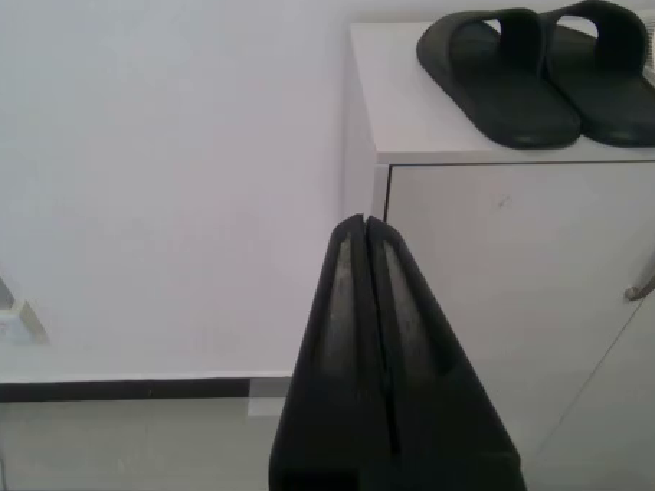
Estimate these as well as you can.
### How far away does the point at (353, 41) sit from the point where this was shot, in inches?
That's 20.2in.

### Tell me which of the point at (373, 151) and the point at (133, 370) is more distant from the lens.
The point at (133, 370), I'd say.

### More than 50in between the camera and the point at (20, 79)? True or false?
false

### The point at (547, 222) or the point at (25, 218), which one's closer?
I'd say the point at (547, 222).

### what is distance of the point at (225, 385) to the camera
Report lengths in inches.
That's 41.2in.

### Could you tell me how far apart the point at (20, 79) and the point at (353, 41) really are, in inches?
Looks like 16.8in.

